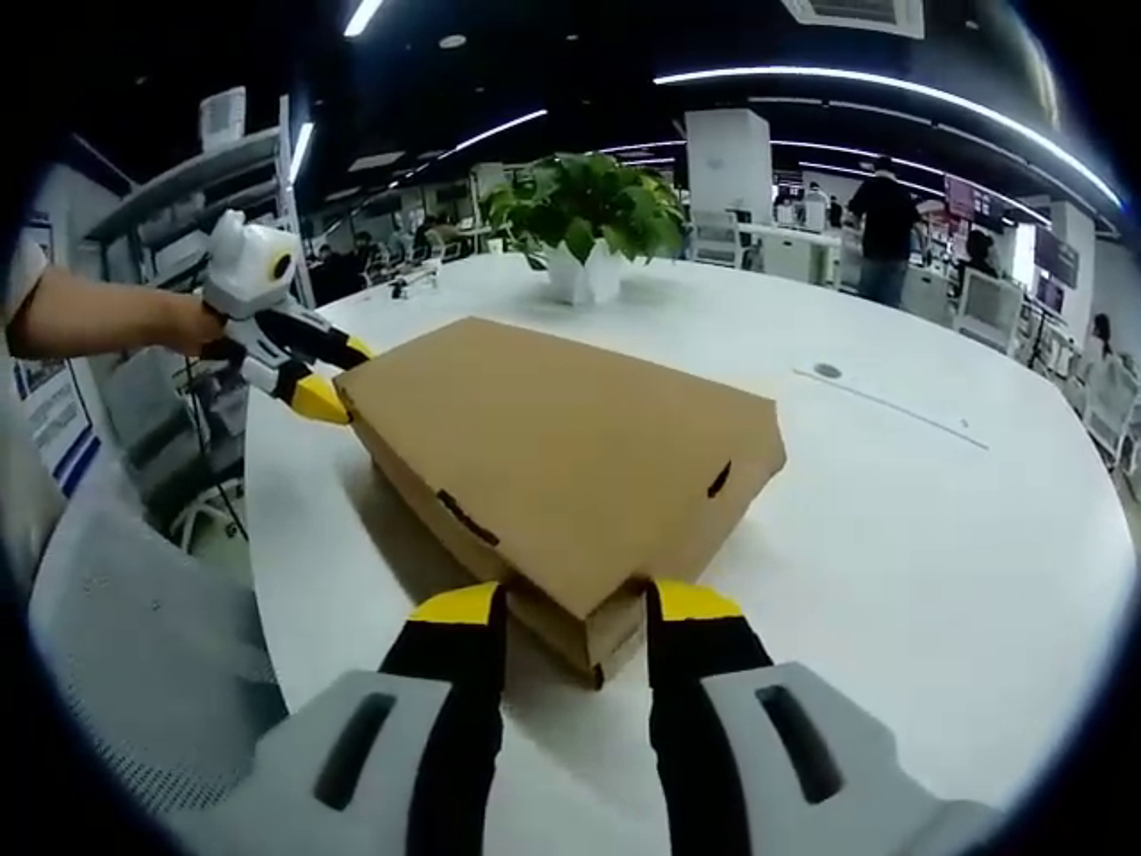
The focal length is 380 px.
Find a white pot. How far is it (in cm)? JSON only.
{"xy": [603, 277], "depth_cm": 66.7}
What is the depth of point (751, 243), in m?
2.805
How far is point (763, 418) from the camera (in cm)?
16.6
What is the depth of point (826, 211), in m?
3.675
